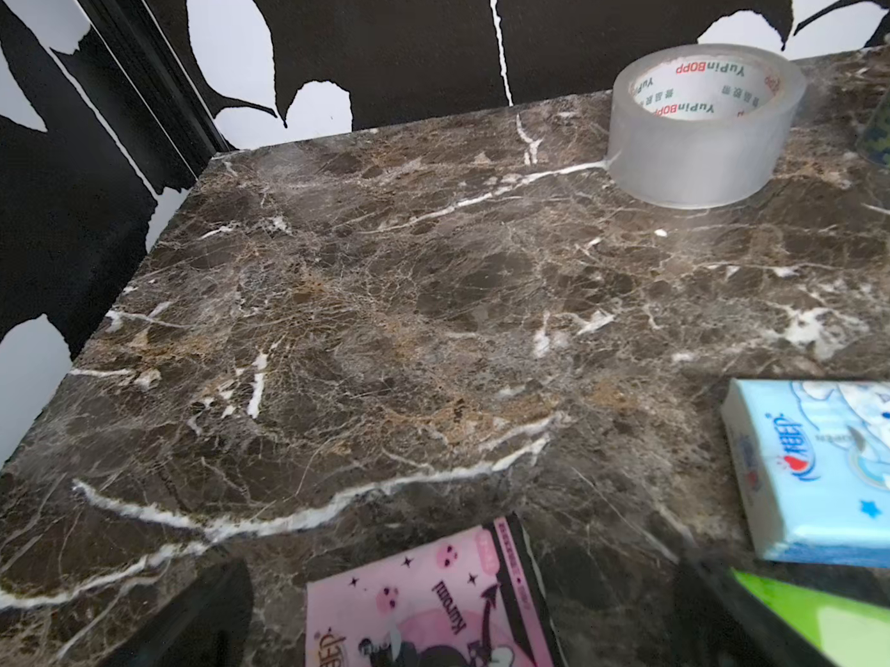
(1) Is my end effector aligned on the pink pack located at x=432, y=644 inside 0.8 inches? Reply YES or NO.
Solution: NO
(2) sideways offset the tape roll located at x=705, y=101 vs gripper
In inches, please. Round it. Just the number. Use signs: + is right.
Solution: +6
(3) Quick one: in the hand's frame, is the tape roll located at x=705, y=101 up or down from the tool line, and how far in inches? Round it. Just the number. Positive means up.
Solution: +4
